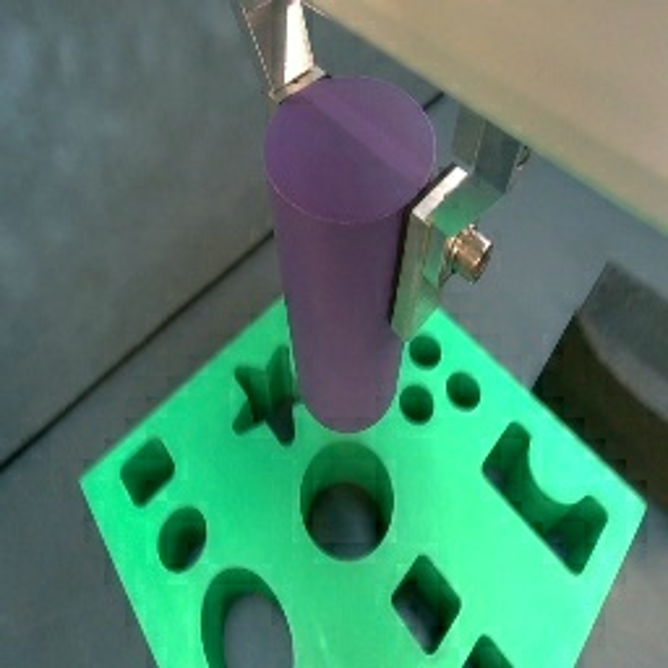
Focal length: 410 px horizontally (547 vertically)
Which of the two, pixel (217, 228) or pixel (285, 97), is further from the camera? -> pixel (217, 228)
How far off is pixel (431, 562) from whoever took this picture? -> 21.4 cm
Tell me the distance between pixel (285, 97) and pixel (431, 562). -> 18.2 cm
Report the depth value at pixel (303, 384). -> 17.0 cm
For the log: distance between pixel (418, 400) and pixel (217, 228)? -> 21.2 cm
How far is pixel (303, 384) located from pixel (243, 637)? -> 14.4 cm
